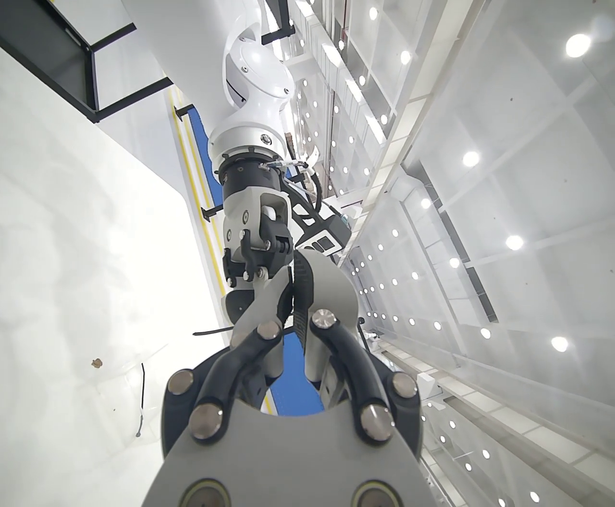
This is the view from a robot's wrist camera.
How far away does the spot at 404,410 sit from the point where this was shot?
Estimated at 60 mm.
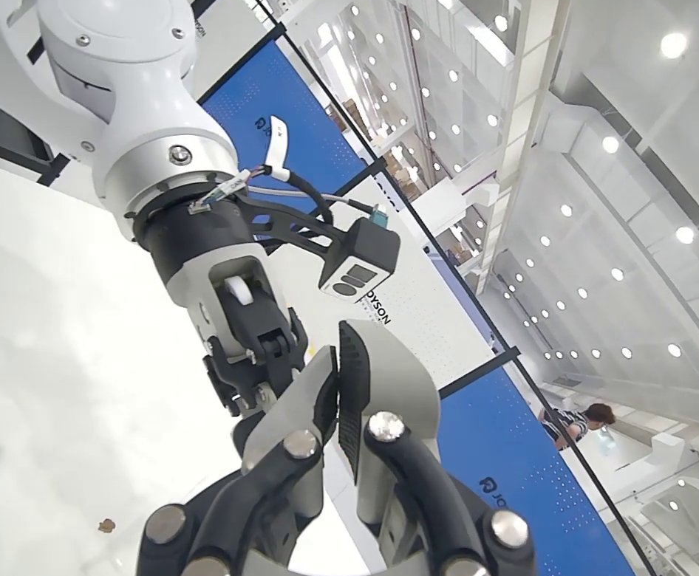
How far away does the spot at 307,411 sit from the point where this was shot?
Estimated at 93 mm.
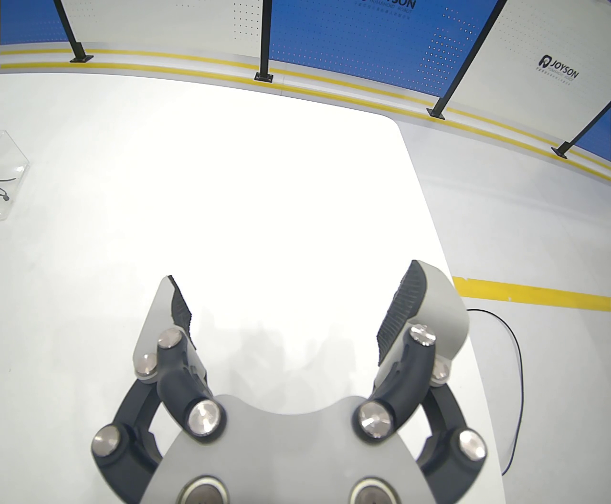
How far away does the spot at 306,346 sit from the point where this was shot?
Estimated at 190 mm.
